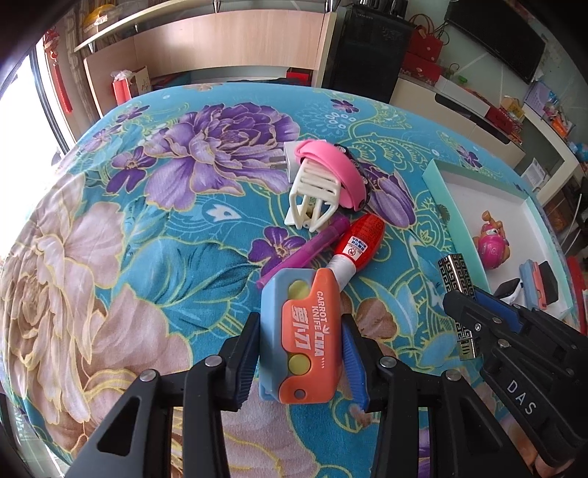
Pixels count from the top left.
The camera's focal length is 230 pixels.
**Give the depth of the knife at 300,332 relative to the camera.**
Approx. 0.103 m

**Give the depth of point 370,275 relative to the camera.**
Approx. 0.167 m

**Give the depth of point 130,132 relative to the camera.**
Approx. 0.223 m

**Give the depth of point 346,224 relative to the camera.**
Approx. 0.165 m

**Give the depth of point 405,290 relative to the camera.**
Approx. 0.164 m

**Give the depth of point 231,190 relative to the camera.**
Approx. 0.188 m

